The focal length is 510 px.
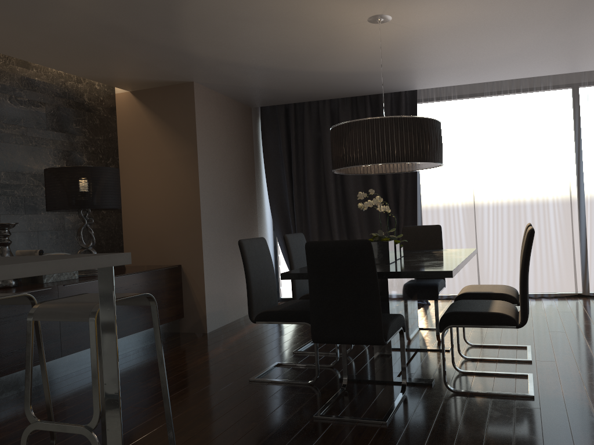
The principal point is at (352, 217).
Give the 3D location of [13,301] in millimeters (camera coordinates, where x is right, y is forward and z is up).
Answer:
(-1680, 2520, -416)

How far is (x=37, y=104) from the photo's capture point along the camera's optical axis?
14.7 feet

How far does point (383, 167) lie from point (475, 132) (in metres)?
2.93

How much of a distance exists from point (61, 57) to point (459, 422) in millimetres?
4040

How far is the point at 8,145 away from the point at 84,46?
1101 millimetres

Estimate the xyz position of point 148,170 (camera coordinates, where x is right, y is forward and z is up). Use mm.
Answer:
(-2099, 5243, 487)

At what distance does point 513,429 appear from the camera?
8.19 ft

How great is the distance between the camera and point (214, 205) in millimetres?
5334

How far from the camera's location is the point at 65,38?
375 centimetres

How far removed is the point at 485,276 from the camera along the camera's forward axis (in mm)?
6158

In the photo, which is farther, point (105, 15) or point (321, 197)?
point (321, 197)

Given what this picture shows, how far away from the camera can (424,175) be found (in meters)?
6.30

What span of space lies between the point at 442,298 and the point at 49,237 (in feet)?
13.9

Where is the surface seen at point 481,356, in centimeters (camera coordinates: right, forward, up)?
(95, 378, -103)

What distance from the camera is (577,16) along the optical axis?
12.6 feet

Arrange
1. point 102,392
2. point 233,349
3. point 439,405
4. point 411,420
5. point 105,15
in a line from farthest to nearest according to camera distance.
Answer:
point 233,349 > point 105,15 > point 439,405 > point 411,420 > point 102,392

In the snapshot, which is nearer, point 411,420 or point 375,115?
point 411,420

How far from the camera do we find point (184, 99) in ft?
16.7

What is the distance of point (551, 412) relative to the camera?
8.78 ft

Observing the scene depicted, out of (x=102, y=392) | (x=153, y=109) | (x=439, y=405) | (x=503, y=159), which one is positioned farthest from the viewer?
(x=503, y=159)

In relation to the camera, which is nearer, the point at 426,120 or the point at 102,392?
the point at 102,392

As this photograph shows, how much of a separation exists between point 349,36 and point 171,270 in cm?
280

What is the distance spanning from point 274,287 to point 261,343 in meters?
0.97
